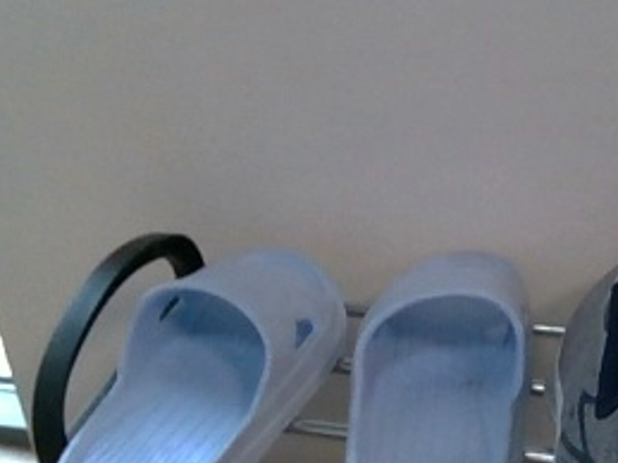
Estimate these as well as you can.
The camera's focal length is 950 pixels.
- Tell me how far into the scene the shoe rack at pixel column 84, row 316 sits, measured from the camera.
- Estimated at 515 mm.
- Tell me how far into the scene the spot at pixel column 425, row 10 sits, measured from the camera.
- Estimated at 551 mm.
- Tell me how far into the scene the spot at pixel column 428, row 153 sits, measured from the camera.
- Estimated at 590 mm.
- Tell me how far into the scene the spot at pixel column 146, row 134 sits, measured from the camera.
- Estimated at 643 mm.
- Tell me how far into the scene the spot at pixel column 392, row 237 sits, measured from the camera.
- Estimated at 624 mm.
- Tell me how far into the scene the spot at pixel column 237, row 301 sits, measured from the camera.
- Estimated at 464 mm.
